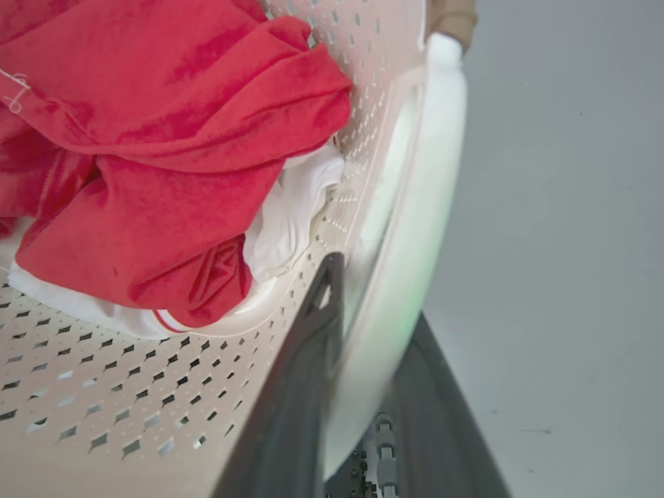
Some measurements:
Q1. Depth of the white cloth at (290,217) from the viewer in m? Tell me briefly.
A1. 0.210 metres.

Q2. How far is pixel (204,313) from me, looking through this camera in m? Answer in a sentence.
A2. That's 0.208 metres.

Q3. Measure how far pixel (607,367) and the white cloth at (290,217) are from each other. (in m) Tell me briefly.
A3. approx 0.337 metres

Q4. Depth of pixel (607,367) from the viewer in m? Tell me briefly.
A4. Estimated at 0.325 metres.

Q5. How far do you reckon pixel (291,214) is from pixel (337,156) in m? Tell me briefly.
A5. Around 0.043 metres.

